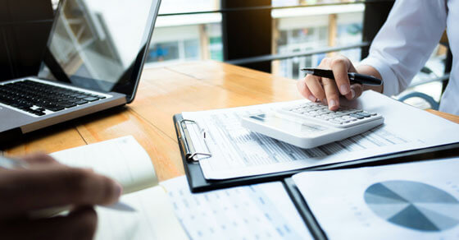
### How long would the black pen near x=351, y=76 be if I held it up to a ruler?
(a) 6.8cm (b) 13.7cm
(b) 13.7cm

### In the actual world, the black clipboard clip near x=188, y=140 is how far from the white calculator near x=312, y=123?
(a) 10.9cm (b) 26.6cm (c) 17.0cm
(c) 17.0cm

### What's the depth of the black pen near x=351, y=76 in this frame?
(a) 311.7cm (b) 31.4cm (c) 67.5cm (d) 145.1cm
(c) 67.5cm

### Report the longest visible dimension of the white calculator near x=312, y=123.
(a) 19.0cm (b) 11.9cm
(a) 19.0cm

